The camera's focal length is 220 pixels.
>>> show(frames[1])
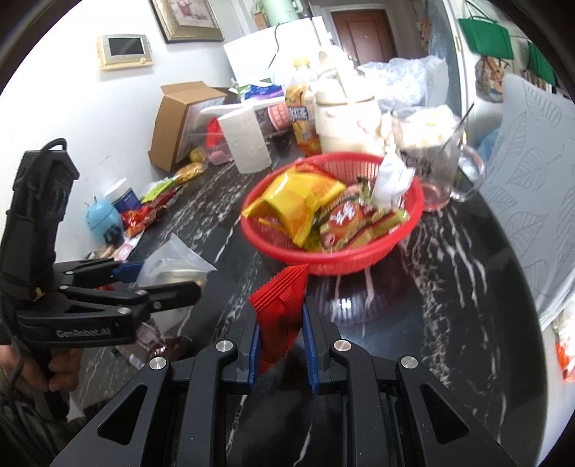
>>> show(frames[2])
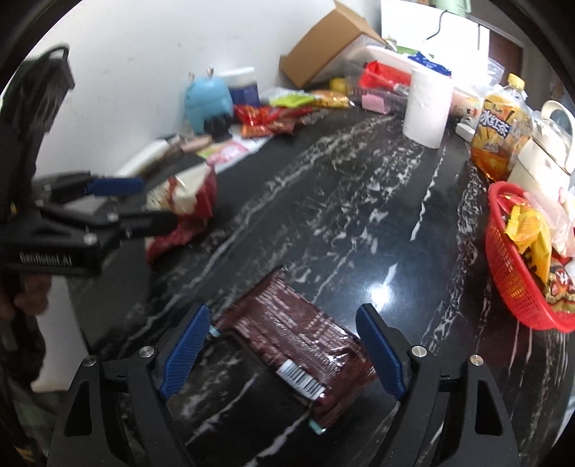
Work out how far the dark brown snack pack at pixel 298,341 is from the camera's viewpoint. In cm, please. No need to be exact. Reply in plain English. About 11 centimetres.
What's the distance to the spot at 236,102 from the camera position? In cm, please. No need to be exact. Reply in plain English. 35 centimetres, roughly.
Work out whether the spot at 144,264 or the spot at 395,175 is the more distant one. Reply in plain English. Probably the spot at 395,175.
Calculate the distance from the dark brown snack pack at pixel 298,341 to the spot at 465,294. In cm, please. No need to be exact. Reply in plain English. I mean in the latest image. Close to 15 centimetres.
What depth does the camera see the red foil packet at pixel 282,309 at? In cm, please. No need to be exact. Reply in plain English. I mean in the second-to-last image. Around 11 centimetres.
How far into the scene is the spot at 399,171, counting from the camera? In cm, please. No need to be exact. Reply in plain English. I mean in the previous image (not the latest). Estimated at 16 centimetres.
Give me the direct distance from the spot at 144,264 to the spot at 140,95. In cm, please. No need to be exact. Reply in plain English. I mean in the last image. About 29 centimetres apart.
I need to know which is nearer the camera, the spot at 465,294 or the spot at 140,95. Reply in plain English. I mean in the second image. The spot at 465,294, I think.
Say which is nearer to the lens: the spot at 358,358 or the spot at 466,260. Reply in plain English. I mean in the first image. Pretty sure it's the spot at 358,358.
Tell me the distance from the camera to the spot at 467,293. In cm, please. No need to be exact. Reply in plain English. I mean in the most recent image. Somewhere near 14 centimetres.
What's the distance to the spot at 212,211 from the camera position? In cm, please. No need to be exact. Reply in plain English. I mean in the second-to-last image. 36 centimetres, roughly.
